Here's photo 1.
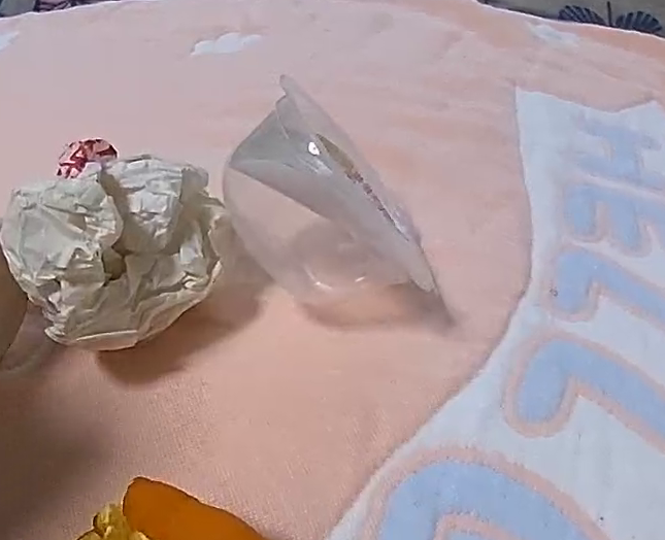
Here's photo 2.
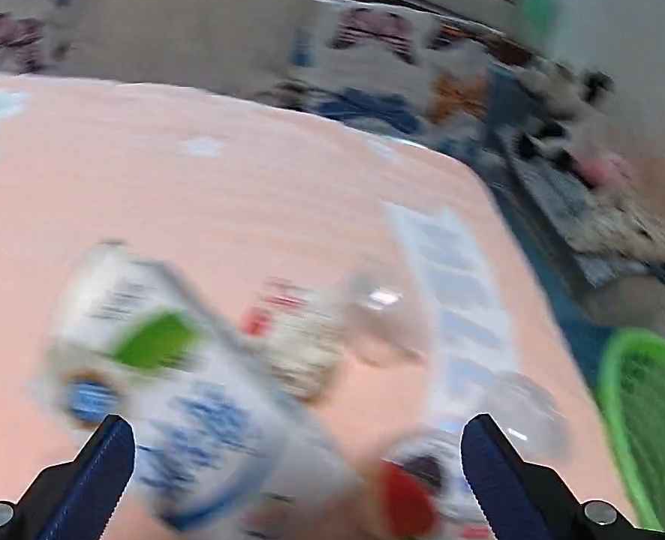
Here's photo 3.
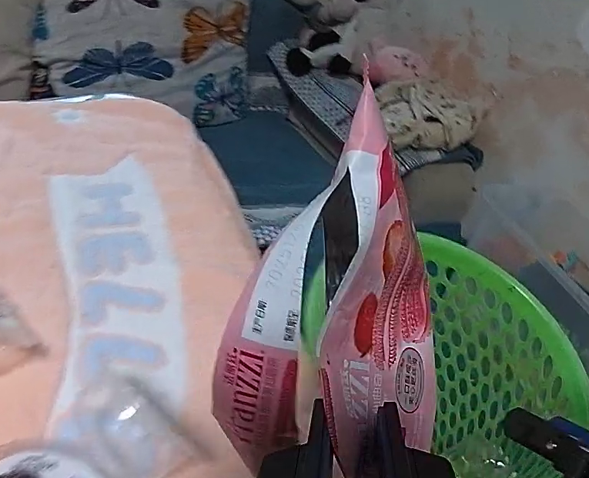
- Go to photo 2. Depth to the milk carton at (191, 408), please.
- The milk carton at (191, 408) sits about 13.9 cm away.
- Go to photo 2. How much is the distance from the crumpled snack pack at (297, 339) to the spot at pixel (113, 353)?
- About 9.8 cm, straight-line.
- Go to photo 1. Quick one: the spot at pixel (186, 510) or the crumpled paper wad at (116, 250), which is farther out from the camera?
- Probably the crumpled paper wad at (116, 250).
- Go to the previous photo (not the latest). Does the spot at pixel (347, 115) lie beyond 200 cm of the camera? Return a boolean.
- false
